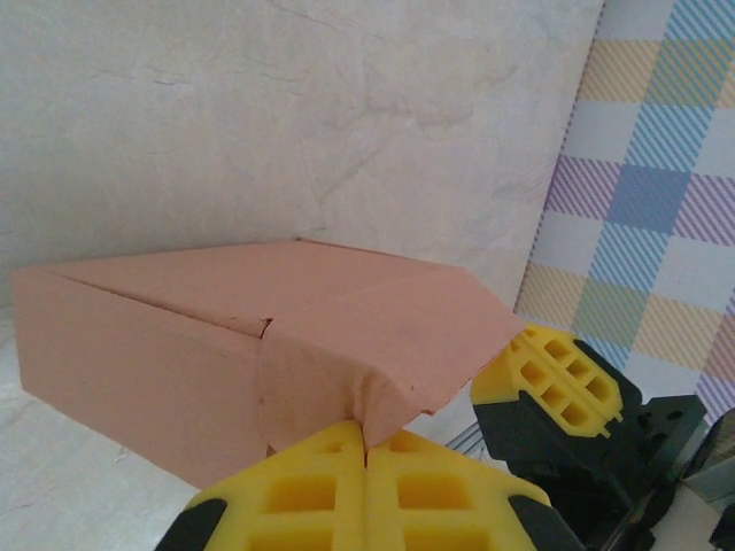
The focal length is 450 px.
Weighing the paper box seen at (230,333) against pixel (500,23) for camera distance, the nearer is the paper box seen at (230,333).
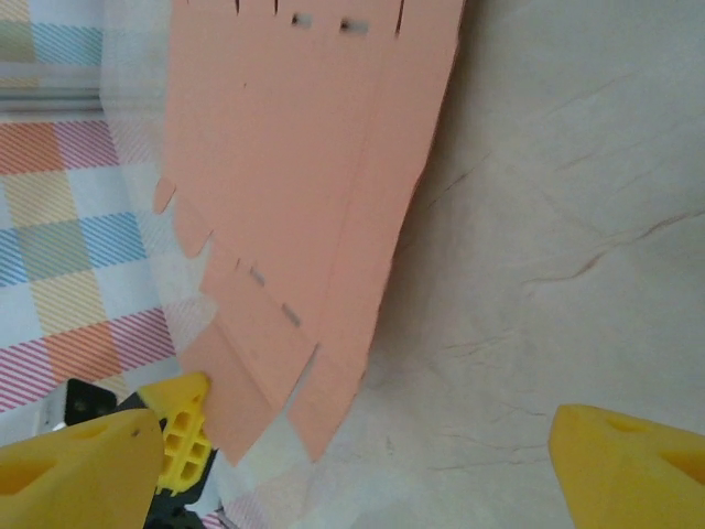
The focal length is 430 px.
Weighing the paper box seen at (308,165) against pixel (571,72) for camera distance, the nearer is pixel (571,72).
